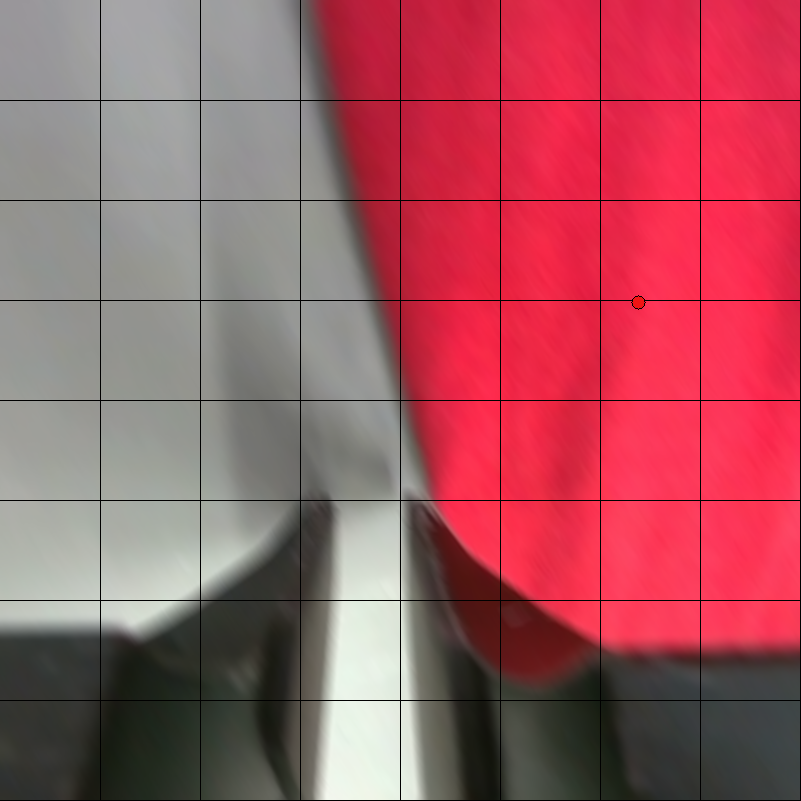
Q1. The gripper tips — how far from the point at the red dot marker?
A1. 7.2 cm

